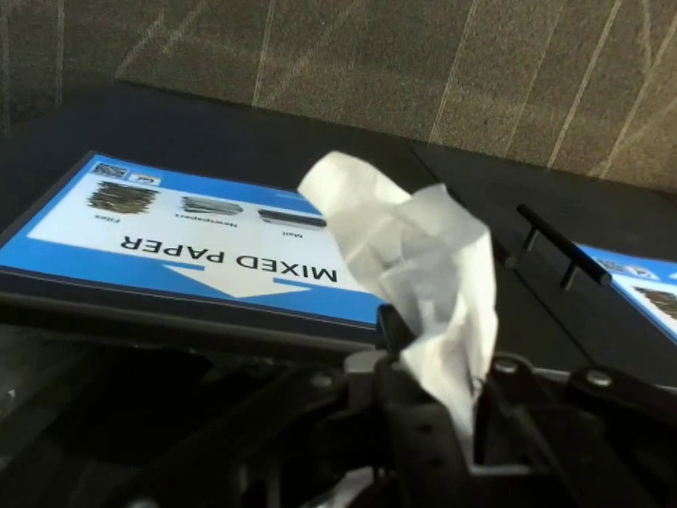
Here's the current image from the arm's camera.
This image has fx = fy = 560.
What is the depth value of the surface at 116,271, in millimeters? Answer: 330 millimeters
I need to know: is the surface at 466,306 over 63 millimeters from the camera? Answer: Yep
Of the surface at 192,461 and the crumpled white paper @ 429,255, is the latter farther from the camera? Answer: Yep
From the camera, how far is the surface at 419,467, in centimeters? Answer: 8.7 centimeters
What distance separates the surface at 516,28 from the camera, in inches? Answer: 35.1 inches
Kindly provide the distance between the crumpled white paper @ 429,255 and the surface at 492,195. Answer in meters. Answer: 0.599 meters
